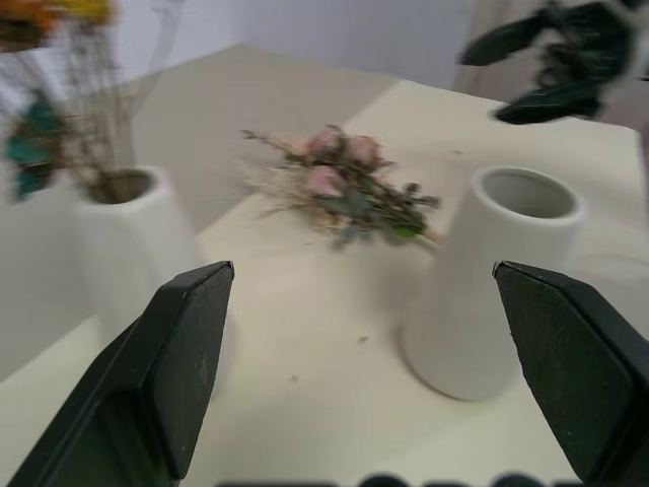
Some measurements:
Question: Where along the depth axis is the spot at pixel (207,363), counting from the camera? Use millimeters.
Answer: 83 millimeters.

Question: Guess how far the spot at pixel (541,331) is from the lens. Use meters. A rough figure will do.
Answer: 0.08 meters.

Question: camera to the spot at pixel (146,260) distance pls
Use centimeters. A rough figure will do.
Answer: 18 centimeters.

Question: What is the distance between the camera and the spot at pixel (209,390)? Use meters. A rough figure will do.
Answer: 0.08 meters.

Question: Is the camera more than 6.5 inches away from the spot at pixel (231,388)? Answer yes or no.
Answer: Yes.

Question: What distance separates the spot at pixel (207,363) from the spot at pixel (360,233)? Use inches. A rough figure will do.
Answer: 12 inches.

